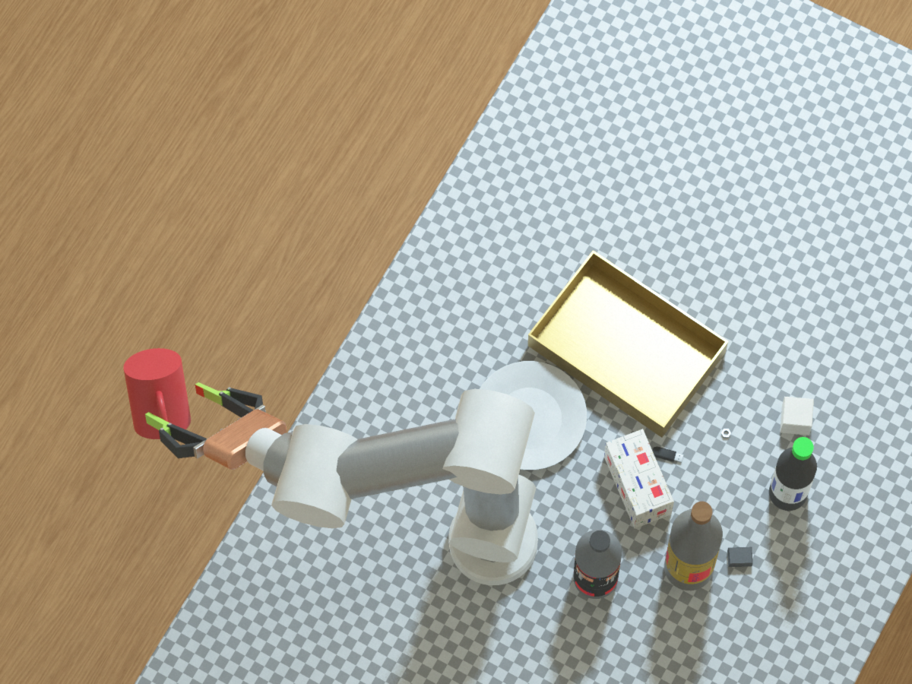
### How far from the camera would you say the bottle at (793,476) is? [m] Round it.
4.1 m.

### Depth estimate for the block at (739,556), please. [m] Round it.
4.2 m.

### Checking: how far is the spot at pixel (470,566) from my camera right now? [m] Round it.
4.1 m.

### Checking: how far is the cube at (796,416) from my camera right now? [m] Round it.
4.2 m.

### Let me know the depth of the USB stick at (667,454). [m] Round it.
4.2 m.

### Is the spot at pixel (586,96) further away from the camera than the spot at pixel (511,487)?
Yes.

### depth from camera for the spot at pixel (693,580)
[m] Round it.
4.1 m.

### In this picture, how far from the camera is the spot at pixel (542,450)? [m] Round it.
4.2 m.

